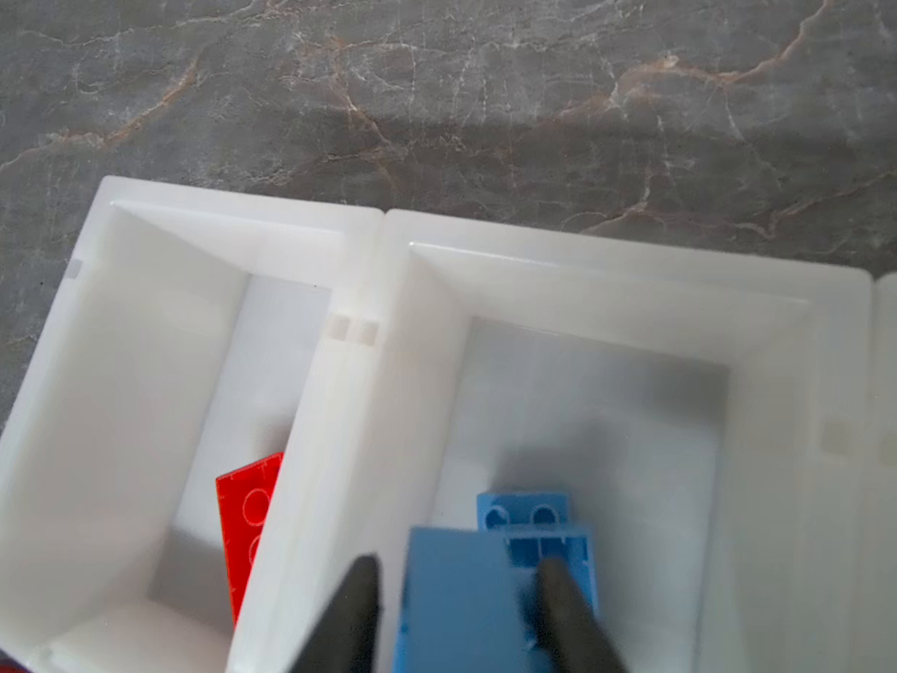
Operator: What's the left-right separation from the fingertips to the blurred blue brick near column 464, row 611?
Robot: 2 millimeters right
